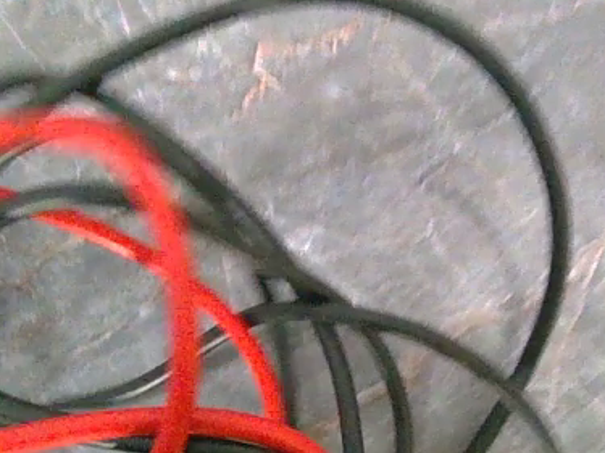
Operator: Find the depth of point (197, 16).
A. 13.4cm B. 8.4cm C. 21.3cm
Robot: A
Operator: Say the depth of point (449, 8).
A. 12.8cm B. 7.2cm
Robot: A
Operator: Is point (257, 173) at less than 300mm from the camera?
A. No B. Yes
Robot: B
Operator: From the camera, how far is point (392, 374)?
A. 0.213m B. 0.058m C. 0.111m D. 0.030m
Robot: C
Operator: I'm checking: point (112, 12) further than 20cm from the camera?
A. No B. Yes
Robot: A
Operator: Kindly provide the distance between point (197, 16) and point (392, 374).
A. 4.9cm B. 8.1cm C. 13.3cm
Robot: B
